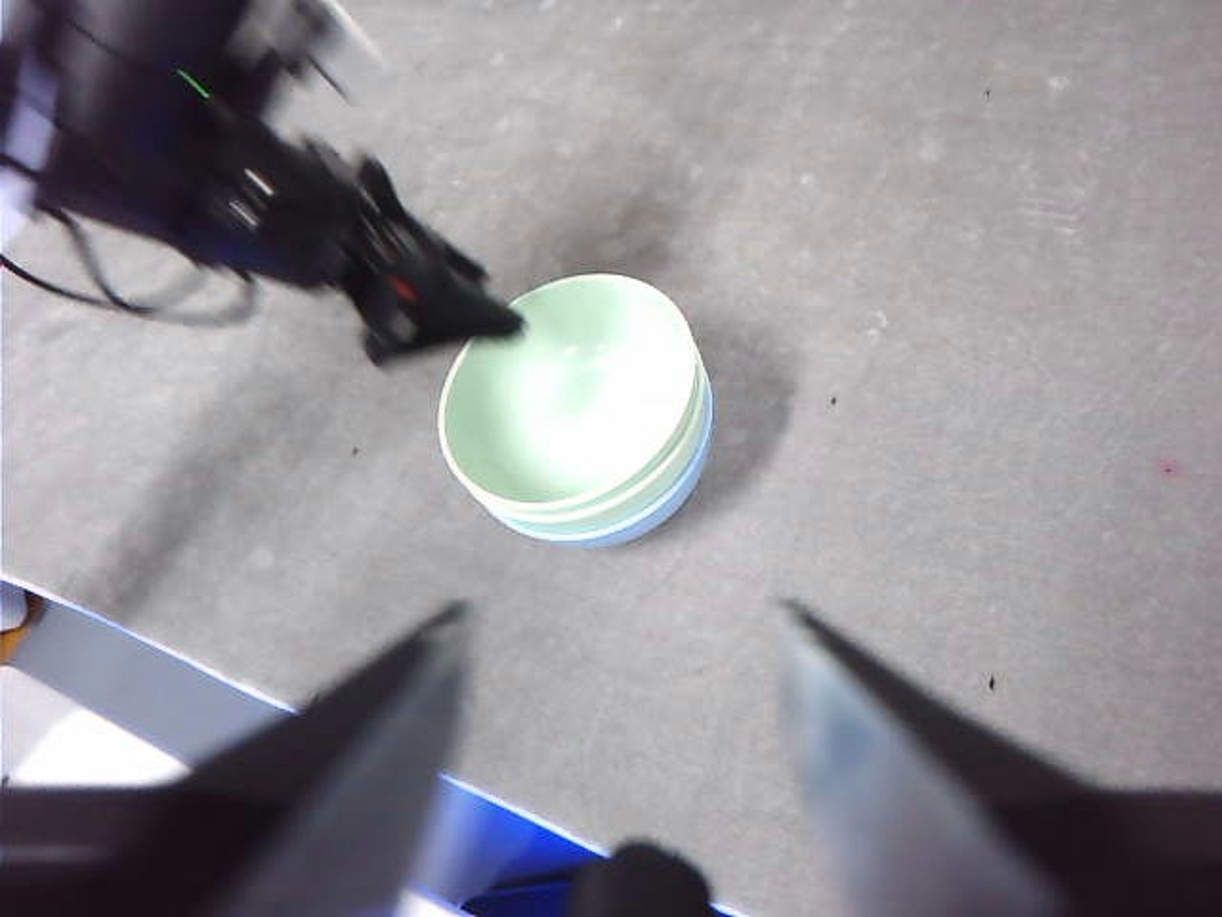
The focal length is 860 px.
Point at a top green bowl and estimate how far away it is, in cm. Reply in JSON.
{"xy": [554, 415], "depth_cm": 48.0}
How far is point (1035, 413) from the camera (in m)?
0.434
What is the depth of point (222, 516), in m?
0.558
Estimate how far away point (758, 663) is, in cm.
41.8
